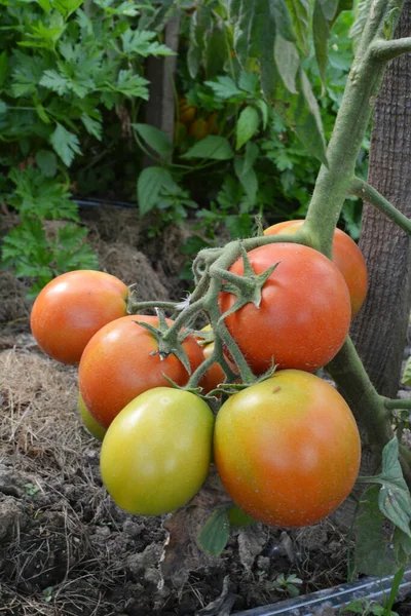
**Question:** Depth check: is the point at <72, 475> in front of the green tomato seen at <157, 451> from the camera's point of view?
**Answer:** Nope.

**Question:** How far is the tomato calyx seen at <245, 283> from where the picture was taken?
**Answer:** 56.8cm.

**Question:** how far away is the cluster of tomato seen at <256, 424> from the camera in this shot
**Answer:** 54.9cm.

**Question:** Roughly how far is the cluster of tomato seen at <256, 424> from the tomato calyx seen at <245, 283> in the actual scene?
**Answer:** 7.2cm.

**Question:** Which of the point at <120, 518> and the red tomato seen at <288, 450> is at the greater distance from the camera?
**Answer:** The point at <120, 518>.

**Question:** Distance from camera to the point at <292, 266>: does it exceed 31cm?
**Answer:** Yep.

